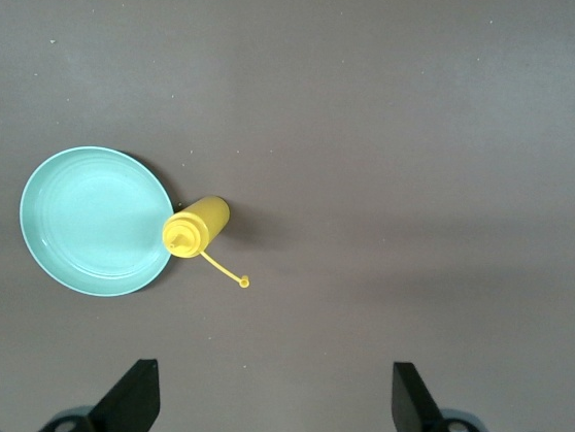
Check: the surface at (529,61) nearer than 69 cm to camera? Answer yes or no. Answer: Yes
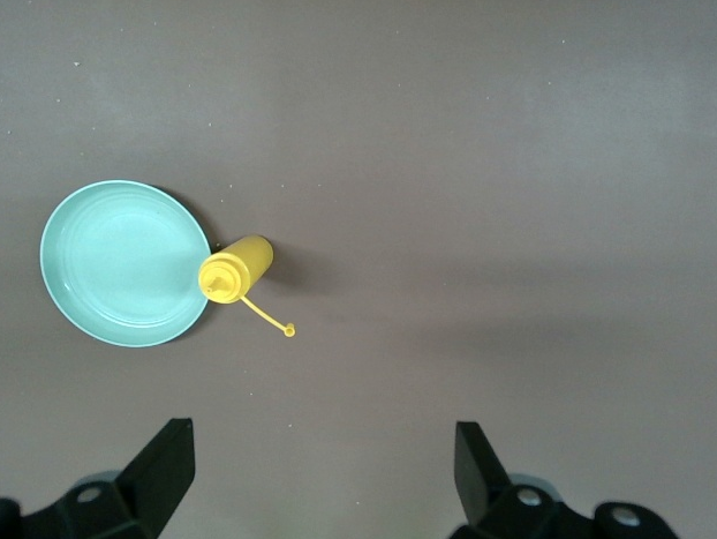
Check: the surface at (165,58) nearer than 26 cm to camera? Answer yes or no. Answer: No
